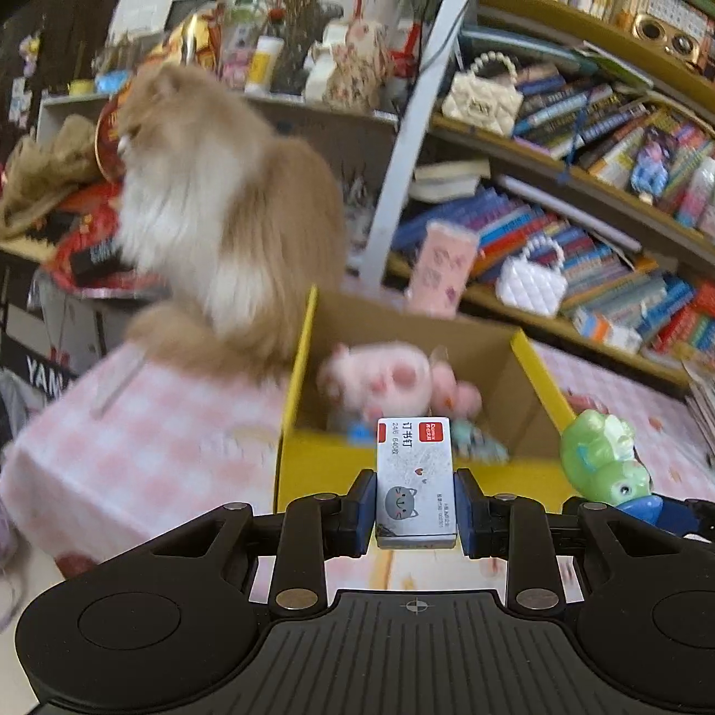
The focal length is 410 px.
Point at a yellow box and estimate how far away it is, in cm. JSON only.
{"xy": [526, 413], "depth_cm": 42.8}
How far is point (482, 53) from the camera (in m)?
0.566
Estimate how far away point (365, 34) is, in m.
0.504
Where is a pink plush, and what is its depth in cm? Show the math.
Position in the image: (379, 380)
Opposite edges: (318, 386), (432, 380)
Span in the image = √((432 − 318)² + (386 − 380)²) = 114 px
Physical span ≈ 10.7 cm
Distance from the camera = focal length × physical span ÷ span in the image = 410 × 10.7 ÷ 114 = 38.5 cm
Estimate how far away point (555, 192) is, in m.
0.726
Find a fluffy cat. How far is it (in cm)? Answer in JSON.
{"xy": [232, 209], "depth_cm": 36.3}
